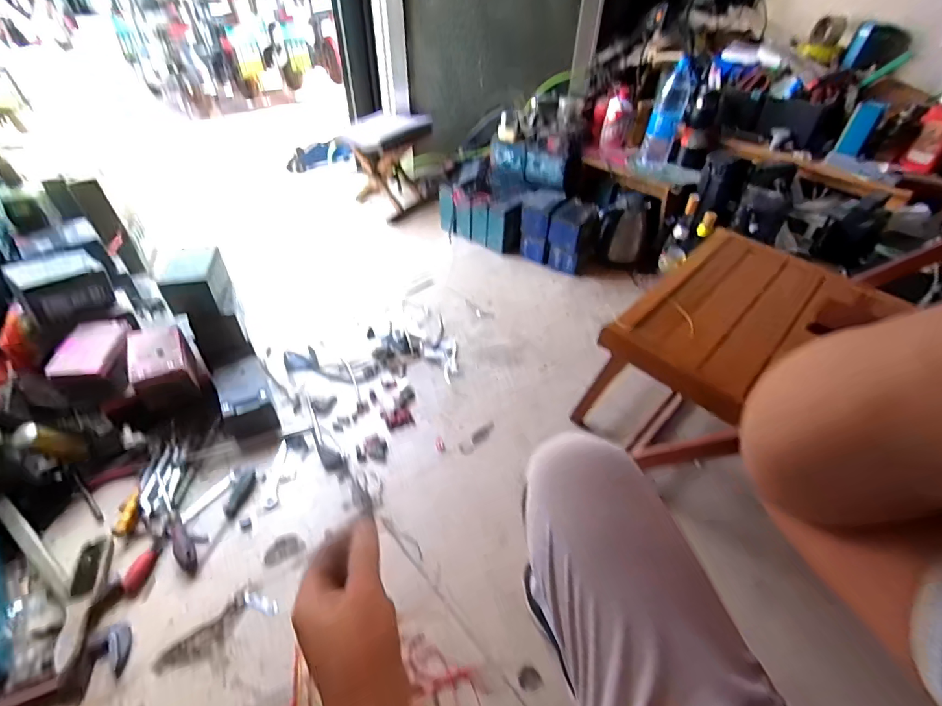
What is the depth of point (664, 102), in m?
1.289
